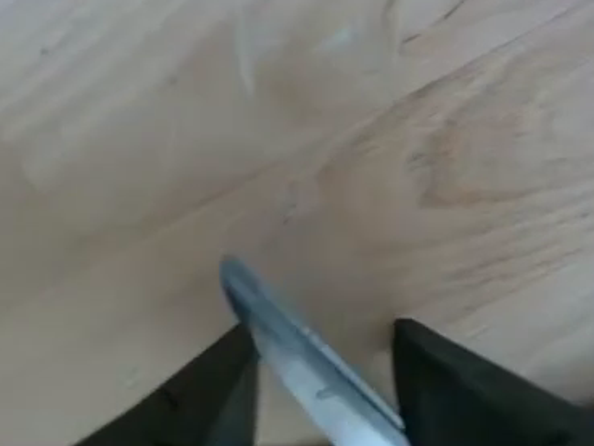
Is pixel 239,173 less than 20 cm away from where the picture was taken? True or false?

true

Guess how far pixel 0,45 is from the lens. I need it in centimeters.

9

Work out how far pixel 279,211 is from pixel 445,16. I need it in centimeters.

5

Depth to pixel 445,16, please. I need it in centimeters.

10

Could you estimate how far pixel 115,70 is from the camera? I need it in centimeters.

10

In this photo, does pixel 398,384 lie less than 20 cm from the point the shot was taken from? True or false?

true

